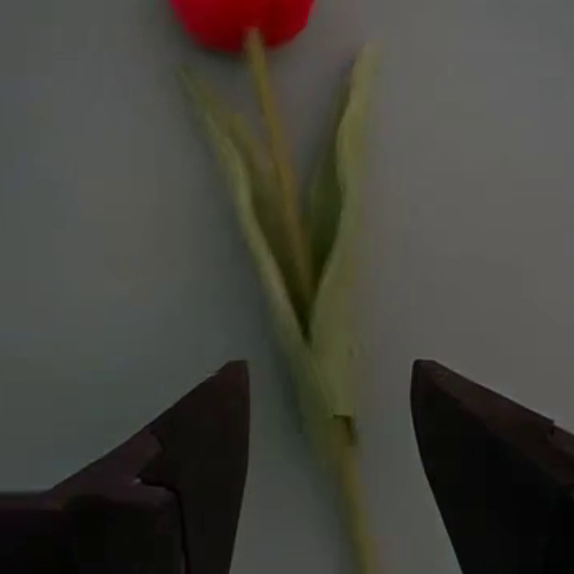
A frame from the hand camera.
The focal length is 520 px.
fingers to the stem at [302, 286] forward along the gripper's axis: 4.8 centimetres
